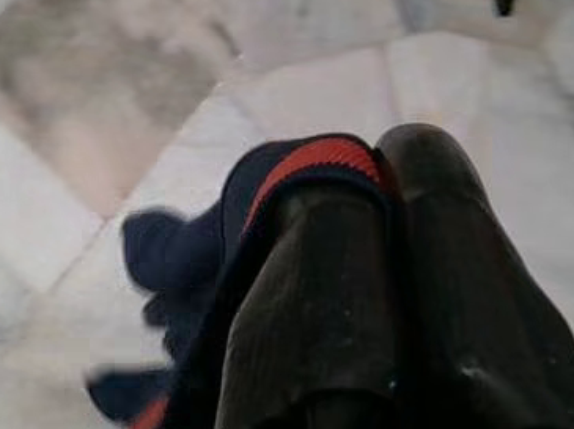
Q: Find out if pixel (290, 117) is farther than 30 centimetres from the camera
Reply YES or NO.
A: YES
Q: From where this photo was taken, how far away is pixel (219, 102)? A rough figure will do.
A: 83 centimetres
Q: what is distance between pixel (242, 79) and pixel (235, 35)
A rough figure will do.
A: 7 centimetres
Q: Where along the depth axis is pixel (242, 79), counting from the camera? A rough figure will do.
A: 84 centimetres
Q: Camera-to-pixel (235, 35) range? A rough figure will do.
A: 86 centimetres
Q: Find the distance between pixel (147, 63) and the camera. A rough figure will do.
A: 84 centimetres
Q: What distance is pixel (530, 106) from the camera at? A rough figure will do.
A: 86 centimetres
Q: what depth is pixel (404, 40) at
A rough figure will do.
A: 88 centimetres
